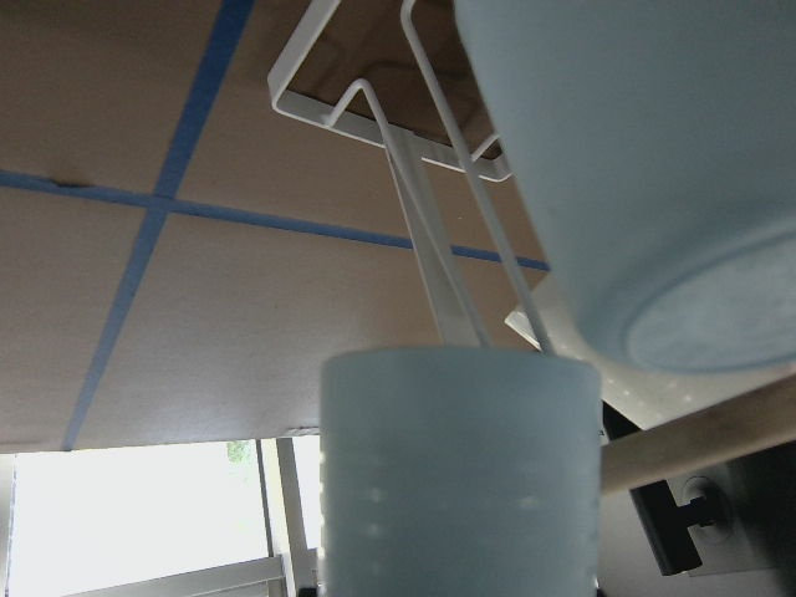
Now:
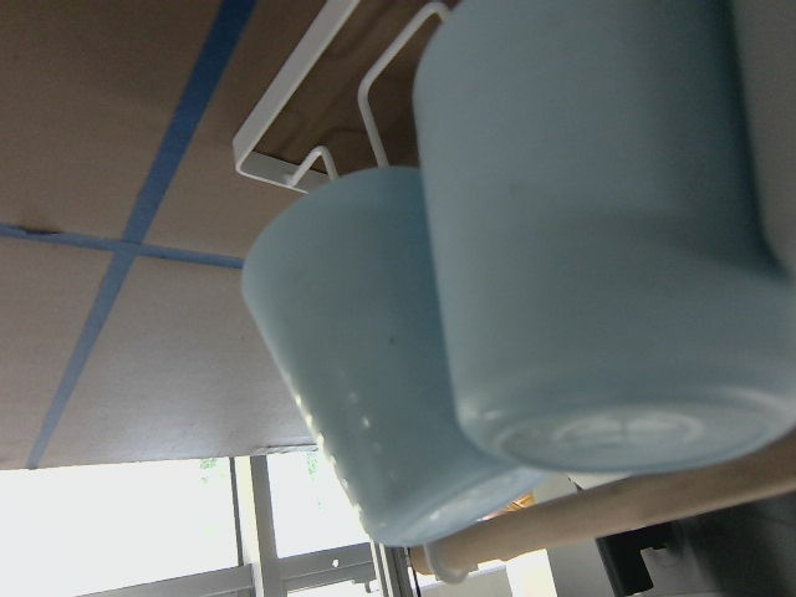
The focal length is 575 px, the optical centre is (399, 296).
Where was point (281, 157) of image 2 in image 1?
[317, 96]
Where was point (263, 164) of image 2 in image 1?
[298, 104]
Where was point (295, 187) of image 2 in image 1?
[333, 127]
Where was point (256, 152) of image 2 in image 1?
[291, 90]
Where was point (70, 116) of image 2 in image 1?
[99, 49]
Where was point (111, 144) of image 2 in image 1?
[142, 83]
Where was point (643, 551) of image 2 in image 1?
[690, 528]
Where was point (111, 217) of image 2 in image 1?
[142, 167]
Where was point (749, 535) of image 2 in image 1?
out of view
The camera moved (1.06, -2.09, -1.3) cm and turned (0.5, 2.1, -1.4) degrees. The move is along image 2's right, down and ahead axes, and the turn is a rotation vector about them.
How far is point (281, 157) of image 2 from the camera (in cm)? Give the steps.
In image 1: (317, 96)
Lens distortion: small
With the camera's turn undone = (317, 96) rotated by (-0.5, -2.1, 1.4) degrees = (301, 98)
Disparity in y = 98 - 157 = -59 px
Pixels from centre = 98 - 296 = -198 px
Depth = (focal length * move down - pixels from centre * move ahead) / disparity = (575 * (-2.09) - (-198) * (-1.3)) / (-59) = (-1201.75 - 257.4) / (-59) = -1459.15 / (-59) = 24.7 cm
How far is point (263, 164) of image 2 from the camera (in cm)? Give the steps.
In image 1: (298, 104)
Lens distortion: small
With the camera's turn undone = (298, 104) rotated by (-0.5, -2.1, 1.4) degrees = (281, 106)
Disparity in y = 106 - 164 = -58 px
Pixels from centre = 106 - 296 = -190 px
Depth = (focal length * move down - pixels from centre * move ahead) / disparity = (575 * (-2.09) - (-190) * (-1.3)) / (-58) = (-1201.75 - 247) / (-58) = -1448.75 / (-58) = 25.0 cm
